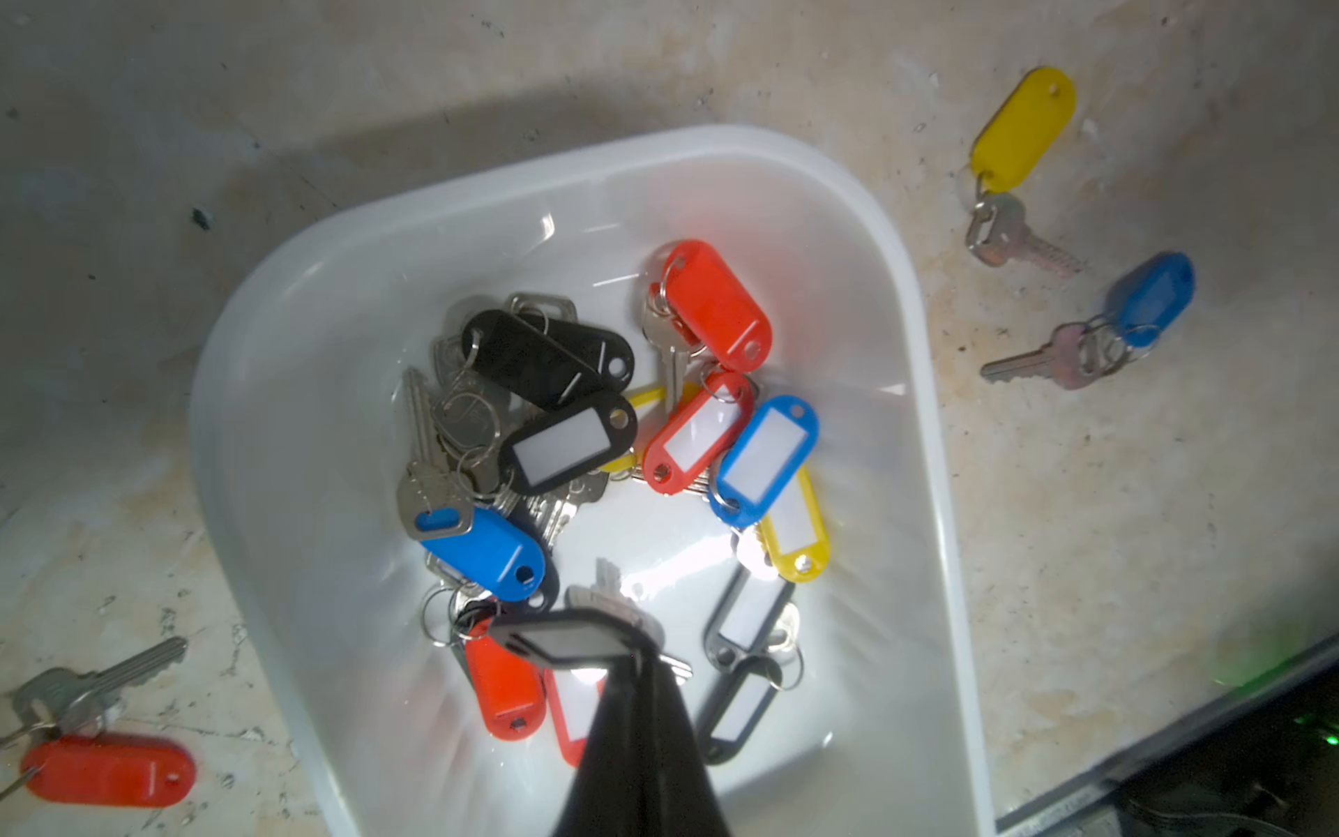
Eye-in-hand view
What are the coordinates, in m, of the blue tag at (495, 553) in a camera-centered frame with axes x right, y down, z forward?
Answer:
(-0.051, 0.041, 0.151)
